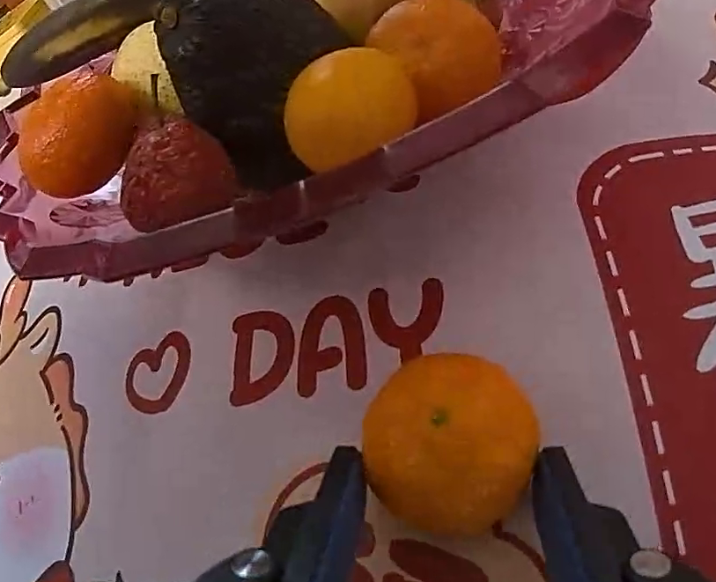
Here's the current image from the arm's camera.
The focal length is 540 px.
real distance the spot at pixel (639, 550) to the spot at pixel (370, 64):
114mm.
the spot at pixel (639, 550) camera distance:
73mm.
farther from viewpoint the spot at pixel (606, 37) vs the spot at pixel (453, 25):
The spot at pixel (453, 25).
distance camera to the spot at pixel (370, 64):
117mm.
